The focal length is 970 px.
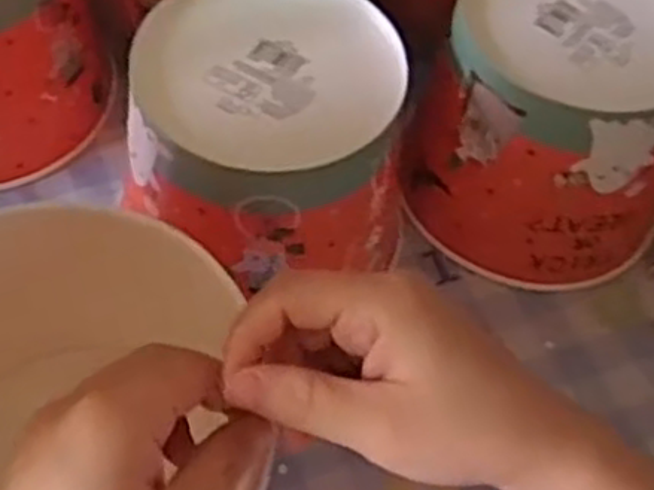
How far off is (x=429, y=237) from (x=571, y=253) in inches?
3.15

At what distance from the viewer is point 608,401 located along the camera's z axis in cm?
53.0

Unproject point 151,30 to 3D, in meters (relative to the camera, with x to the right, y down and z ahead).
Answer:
(-0.086, -0.104, 0.462)

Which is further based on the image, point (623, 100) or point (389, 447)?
point (623, 100)

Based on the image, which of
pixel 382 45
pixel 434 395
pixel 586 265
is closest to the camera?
pixel 434 395

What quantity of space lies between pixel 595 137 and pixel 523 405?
0.623 feet

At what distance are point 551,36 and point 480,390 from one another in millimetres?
246

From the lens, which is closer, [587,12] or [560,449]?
[560,449]

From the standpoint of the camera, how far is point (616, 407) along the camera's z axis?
1.732 feet

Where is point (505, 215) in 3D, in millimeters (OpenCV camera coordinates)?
(95, -16, 523)

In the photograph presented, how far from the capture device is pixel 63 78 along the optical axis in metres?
0.544

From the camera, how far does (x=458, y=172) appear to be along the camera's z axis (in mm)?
525

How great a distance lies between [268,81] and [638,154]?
0.608ft

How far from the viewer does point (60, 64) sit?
53.4 cm

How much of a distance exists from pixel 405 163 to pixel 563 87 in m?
0.124

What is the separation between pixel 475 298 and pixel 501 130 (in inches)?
4.41

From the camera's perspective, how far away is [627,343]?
1.792ft

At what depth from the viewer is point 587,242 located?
532 mm

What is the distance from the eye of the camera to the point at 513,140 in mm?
482

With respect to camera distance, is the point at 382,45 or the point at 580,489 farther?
the point at 382,45

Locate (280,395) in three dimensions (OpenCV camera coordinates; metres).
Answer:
(-0.015, 0.047, 0.311)

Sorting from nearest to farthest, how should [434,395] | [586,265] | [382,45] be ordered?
1. [434,395]
2. [382,45]
3. [586,265]

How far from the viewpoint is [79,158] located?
574 mm
